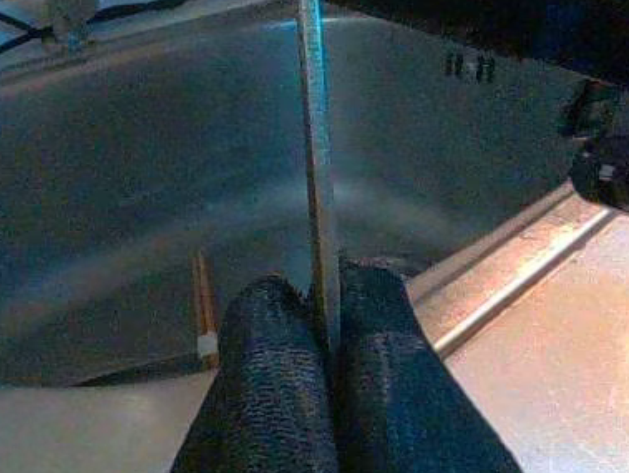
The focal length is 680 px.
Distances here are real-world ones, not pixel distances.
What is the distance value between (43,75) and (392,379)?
1.570 feet

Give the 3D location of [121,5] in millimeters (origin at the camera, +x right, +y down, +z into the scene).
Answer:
(-173, -207, 595)

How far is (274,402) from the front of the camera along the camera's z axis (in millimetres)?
65

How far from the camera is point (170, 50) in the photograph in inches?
21.33

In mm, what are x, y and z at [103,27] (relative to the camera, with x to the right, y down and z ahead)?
(-184, -183, 576)

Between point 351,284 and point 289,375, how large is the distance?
2.4cm

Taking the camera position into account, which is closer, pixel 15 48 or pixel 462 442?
pixel 462 442

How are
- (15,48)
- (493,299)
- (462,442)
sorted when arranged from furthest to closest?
1. (15,48)
2. (493,299)
3. (462,442)

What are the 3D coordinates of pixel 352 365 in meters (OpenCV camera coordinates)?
(0.004, 0.015, 0.075)

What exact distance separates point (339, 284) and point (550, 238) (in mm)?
177

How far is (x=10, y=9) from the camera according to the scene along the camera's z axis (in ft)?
1.726

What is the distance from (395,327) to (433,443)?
0.060 feet

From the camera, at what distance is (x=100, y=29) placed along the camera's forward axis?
57.3cm

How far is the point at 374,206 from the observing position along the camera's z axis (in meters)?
0.647

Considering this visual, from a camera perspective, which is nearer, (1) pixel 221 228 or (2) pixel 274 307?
(2) pixel 274 307

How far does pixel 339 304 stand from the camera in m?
0.085

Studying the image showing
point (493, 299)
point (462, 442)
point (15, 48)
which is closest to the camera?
point (462, 442)

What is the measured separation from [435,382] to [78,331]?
47.2 cm

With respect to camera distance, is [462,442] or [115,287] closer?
[462,442]

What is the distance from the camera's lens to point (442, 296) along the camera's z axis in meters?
0.217

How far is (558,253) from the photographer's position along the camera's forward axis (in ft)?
0.791

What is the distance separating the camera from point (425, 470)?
0.201 feet
